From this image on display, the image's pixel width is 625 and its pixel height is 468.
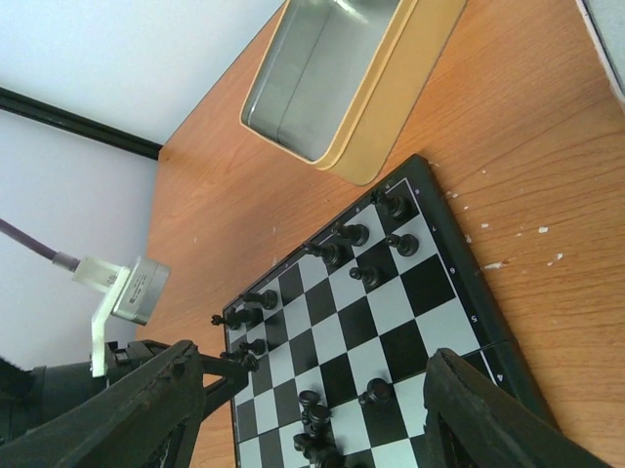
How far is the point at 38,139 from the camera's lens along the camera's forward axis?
74.3cm

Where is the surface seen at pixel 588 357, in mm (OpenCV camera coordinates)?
(137, 62, 187)

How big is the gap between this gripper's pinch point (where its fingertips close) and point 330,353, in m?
0.207

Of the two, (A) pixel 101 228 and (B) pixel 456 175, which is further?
(A) pixel 101 228

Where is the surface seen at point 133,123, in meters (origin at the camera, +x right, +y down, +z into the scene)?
(-0.384, -0.234, 0.815)

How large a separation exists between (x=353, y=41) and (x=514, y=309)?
0.306m

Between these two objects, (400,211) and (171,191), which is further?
(171,191)

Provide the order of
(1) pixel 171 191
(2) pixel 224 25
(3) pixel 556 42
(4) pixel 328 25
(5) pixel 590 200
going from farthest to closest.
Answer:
(1) pixel 171 191, (2) pixel 224 25, (4) pixel 328 25, (3) pixel 556 42, (5) pixel 590 200

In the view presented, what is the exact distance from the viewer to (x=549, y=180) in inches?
8.61

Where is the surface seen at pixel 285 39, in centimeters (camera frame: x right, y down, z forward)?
(-2.9, -21.1, 41.5)

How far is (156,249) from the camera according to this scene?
0.706 m

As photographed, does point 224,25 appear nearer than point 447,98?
No

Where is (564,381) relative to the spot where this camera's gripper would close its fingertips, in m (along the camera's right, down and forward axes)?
(0.127, 0.043, 0.096)

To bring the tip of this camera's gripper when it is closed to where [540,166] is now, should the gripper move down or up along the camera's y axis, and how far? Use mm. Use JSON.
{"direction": "up", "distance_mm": 72}

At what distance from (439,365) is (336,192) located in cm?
28.2

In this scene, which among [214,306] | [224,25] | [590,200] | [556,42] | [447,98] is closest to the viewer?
[590,200]

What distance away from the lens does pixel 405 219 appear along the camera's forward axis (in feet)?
0.886

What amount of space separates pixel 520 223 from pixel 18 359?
0.742m

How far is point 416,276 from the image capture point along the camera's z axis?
0.829 feet

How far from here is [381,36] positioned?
35.9 centimetres

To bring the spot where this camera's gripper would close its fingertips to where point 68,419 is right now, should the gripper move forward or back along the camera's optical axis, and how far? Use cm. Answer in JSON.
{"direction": "back", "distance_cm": 4.0}

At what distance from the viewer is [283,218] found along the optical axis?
1.361 feet

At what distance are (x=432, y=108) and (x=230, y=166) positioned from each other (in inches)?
12.78

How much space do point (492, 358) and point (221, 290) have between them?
13.74 inches

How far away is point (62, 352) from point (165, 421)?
0.720 metres

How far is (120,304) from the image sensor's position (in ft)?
0.785

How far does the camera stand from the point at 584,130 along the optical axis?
0.692ft
